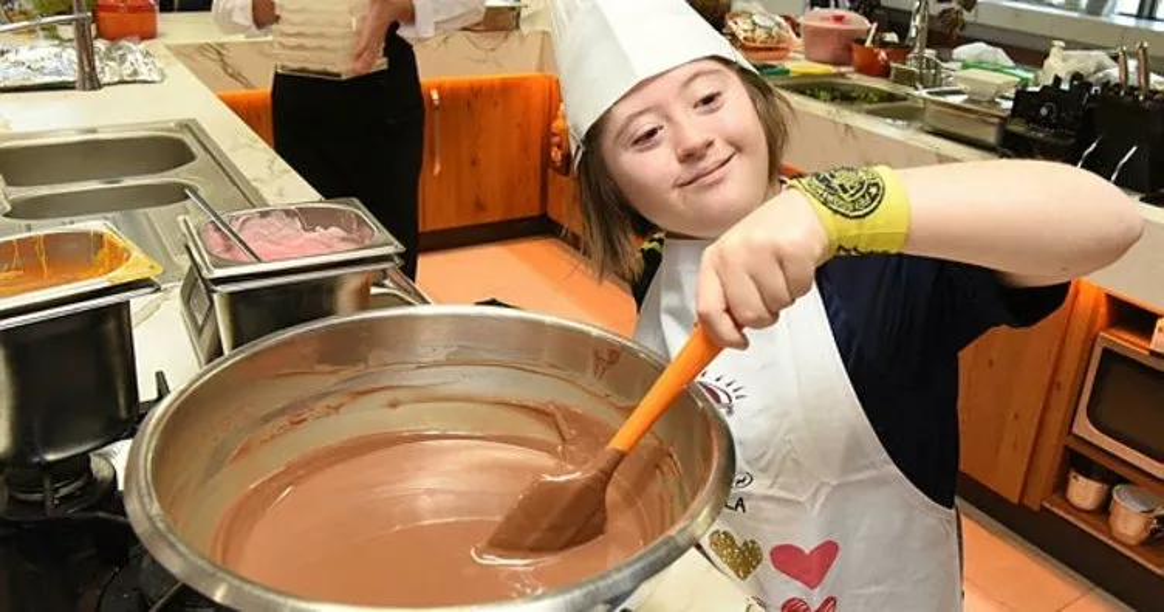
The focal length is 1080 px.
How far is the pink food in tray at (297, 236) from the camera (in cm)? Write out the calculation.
Edges: (204, 243), (370, 225)
Real span ≈ 16.8 cm
Span in pixels = √((370 − 204)² + (243 − 225)²) = 167 px
Depth = focal length × real span / span in pixels = 1080 × 16.8 / 167 = 108.6 cm
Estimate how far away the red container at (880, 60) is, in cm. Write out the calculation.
Edges: (852, 53), (908, 54)
Real span ≈ 16.2 cm
Span in pixels = √((908 − 852)² + (54 − 53)²) = 56 px
Depth = focal length × real span / span in pixels = 1080 × 16.2 / 56 = 312.4 cm
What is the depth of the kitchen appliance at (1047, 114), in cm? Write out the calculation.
Edges: (998, 135), (1095, 135)
Real span ≈ 20.5 cm
Span in pixels = 1095 − 998 = 97 px
Depth = focal length × real span / span in pixels = 1080 × 20.5 / 97 = 228.2 cm
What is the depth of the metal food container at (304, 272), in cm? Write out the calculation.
Edges: (180, 302), (397, 241)
Real span ≈ 21.1 cm
Span in pixels = √((397 − 180)² + (302 − 241)²) = 225 px
Depth = focal length × real span / span in pixels = 1080 × 21.1 / 225 = 101.3 cm
